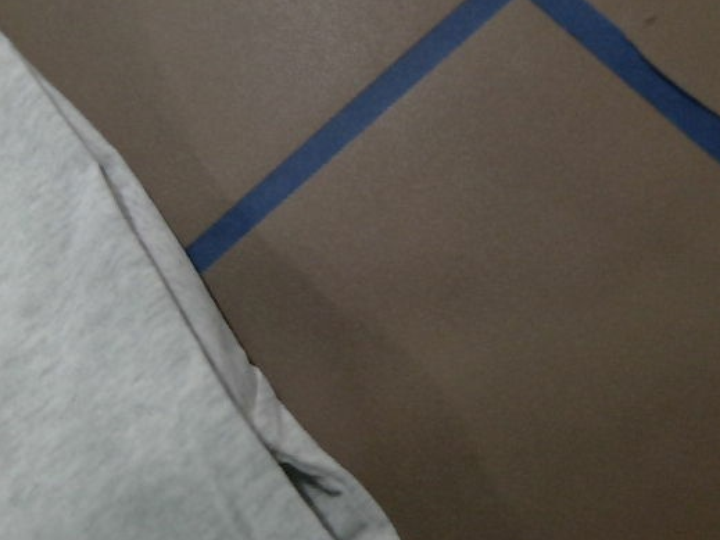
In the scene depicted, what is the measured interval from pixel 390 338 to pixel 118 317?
7.6cm

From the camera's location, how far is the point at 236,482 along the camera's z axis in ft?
0.52

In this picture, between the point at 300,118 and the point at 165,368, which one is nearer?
the point at 165,368

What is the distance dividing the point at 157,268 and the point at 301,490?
7.3cm

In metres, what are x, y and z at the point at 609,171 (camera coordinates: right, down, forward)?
(0.067, -0.026, 0.176)

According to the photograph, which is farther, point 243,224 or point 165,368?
point 243,224

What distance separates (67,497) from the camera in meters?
0.17

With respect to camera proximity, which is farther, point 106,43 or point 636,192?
point 106,43

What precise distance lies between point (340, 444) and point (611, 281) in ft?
0.28

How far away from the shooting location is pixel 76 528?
0.551 ft

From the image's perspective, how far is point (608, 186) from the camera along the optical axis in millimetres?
175

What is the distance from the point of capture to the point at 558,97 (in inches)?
7.24

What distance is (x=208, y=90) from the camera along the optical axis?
0.694ft

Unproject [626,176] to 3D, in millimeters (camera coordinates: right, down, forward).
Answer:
(71, -25, 175)

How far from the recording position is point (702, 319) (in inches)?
6.43

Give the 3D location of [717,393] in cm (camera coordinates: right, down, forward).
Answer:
(8.7, 3.0, 15.9)

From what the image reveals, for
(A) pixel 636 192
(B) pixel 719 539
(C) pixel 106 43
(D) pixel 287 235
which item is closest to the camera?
(B) pixel 719 539

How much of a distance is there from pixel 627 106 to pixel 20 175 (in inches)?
7.15

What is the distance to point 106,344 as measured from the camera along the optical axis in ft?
0.57

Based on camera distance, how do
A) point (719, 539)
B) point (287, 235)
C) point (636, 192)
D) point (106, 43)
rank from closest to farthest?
point (719, 539) < point (636, 192) < point (287, 235) < point (106, 43)

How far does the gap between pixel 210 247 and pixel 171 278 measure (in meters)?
0.02

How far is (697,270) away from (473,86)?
79 mm

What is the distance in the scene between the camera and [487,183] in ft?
0.60
